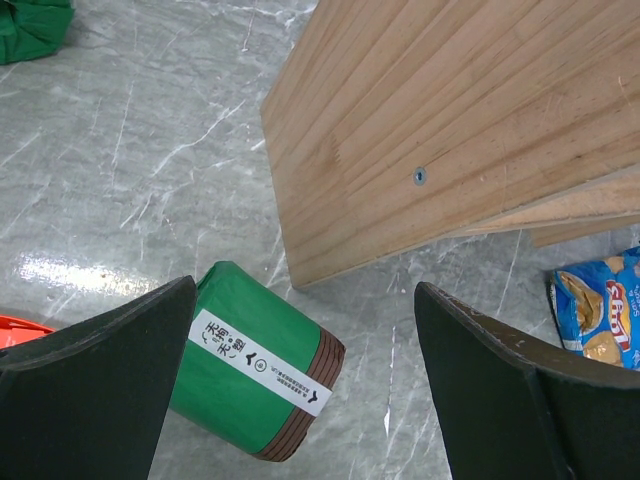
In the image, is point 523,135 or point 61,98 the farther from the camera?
point 61,98

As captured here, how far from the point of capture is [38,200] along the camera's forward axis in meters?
0.32

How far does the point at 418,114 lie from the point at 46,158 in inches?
12.01

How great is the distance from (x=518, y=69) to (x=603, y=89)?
1.41 inches

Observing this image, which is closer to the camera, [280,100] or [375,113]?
[375,113]

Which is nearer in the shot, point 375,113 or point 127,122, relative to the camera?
point 375,113

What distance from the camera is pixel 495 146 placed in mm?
173

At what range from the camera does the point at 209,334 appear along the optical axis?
24.0 centimetres

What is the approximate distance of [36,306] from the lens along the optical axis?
299 mm

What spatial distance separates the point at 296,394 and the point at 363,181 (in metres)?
0.15

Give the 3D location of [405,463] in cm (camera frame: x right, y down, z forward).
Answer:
(9.0, 22.8, 40.0)

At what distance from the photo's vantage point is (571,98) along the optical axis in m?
0.14

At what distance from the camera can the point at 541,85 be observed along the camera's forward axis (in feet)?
0.50

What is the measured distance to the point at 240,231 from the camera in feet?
1.26

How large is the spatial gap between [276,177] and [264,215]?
41mm

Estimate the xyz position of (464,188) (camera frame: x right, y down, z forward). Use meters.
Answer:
(0.071, -0.026, 0.191)

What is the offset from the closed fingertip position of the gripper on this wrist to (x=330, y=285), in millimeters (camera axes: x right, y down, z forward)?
(18, 27, 263)

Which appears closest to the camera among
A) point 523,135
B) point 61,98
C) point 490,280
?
point 523,135

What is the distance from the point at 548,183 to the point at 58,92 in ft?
1.27

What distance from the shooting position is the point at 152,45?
39.0 cm

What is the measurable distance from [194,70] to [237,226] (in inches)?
6.75

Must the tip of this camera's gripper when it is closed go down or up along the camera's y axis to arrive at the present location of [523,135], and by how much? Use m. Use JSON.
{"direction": "up", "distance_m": 0.062}

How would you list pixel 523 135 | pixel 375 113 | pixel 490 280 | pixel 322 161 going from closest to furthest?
pixel 523 135 < pixel 375 113 < pixel 322 161 < pixel 490 280

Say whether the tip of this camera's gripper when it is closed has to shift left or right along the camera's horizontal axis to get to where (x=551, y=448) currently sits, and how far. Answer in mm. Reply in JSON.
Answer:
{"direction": "right", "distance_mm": 45}

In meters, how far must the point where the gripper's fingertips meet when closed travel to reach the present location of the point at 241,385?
0.13

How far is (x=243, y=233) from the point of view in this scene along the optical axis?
385 mm

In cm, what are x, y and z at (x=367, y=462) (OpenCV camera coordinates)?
(4.8, 21.7, 38.3)
